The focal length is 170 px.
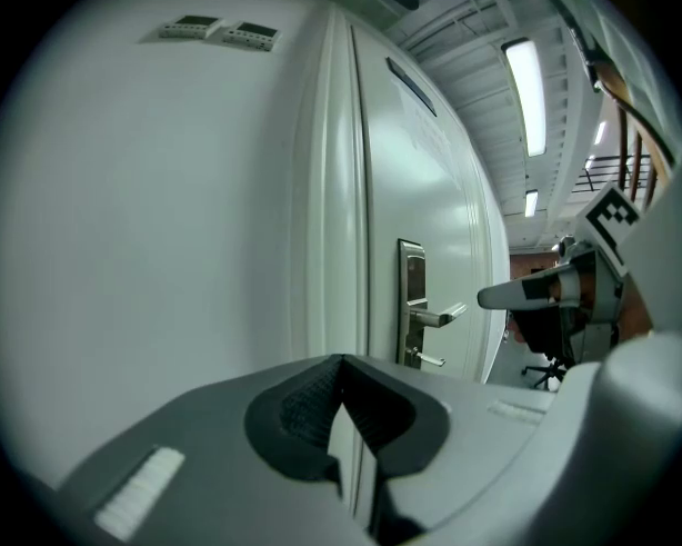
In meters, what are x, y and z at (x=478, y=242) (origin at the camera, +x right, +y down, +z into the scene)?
(0.605, -0.136, 0.613)

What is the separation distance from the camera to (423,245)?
0.302 metres

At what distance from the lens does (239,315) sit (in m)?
0.131

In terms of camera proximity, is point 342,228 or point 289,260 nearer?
point 289,260

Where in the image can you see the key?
[430, 358]

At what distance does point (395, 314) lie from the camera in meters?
0.245

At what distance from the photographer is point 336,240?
0.560ft

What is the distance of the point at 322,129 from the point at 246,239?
0.146 metres

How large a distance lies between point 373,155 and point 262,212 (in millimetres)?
198

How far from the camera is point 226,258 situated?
0.126 m

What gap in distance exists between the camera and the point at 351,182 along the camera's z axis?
0.195 metres

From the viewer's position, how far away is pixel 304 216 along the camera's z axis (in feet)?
0.480

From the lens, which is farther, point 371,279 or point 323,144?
point 371,279

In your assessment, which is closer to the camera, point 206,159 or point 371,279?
point 206,159

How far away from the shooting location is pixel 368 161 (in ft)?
0.730

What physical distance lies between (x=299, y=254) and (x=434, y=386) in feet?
0.449

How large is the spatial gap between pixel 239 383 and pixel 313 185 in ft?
0.527

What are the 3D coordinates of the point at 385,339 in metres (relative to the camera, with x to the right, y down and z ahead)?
(0.066, 0.098, 0.231)
